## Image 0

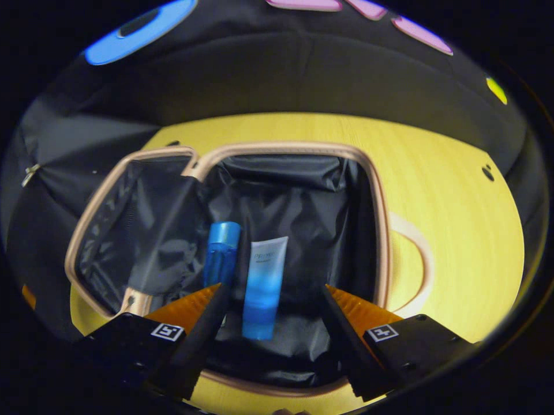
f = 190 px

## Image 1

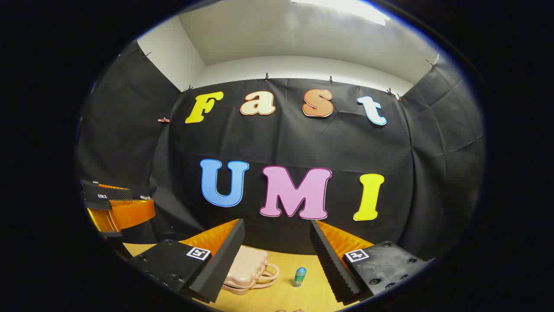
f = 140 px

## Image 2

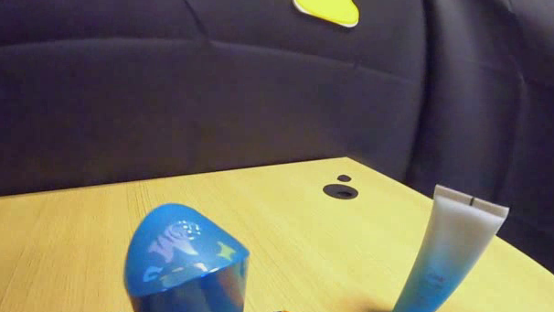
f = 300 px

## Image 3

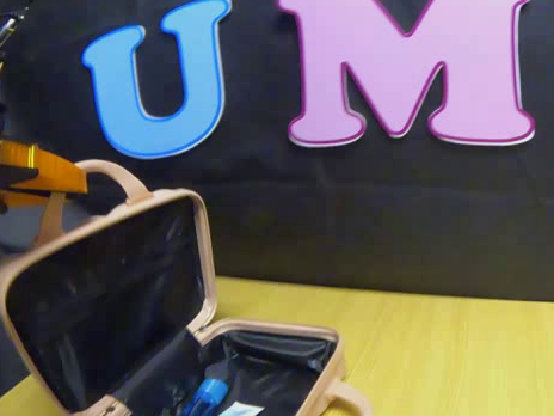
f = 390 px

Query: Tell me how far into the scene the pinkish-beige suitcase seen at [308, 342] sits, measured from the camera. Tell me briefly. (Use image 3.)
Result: Approximately 19.5 in.
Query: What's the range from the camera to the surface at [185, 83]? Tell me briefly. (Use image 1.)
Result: I'd say 46.8 in.
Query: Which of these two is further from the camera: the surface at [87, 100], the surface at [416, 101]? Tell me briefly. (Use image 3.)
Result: the surface at [87, 100]
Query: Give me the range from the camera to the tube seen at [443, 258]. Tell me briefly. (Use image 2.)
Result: The depth is 5.9 in.
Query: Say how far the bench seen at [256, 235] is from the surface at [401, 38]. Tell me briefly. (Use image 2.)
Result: The distance is about 21.9 in.
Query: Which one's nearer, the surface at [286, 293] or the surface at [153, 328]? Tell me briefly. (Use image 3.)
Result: That's the surface at [153, 328].
